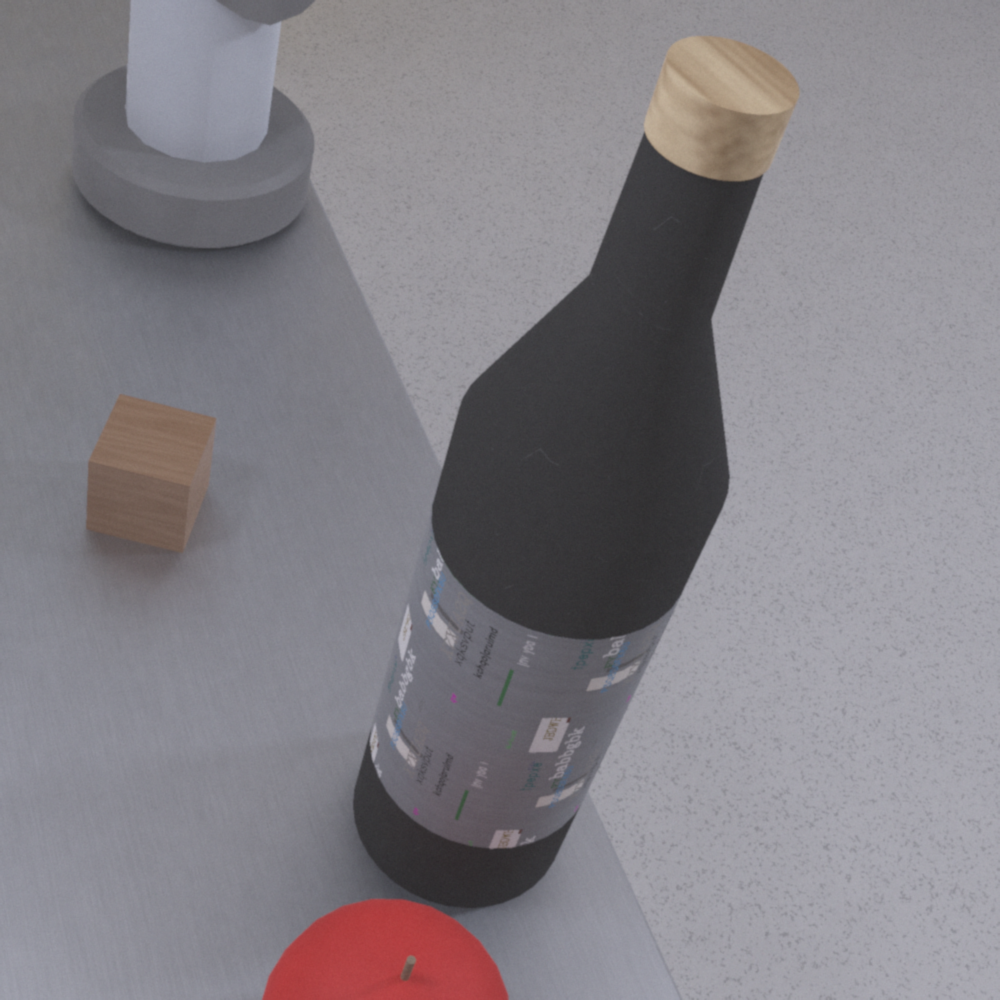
| the bottle at column 571, row 510 depth from viewpoint | 38 cm |
| closer to camera (the cube at column 149, row 473 vs point column 458, row 264) | The cube at column 149, row 473 |
| point column 315, row 931 distance from lens | 44 cm |
| point column 515, row 322 distance from viewpoint | 178 cm |
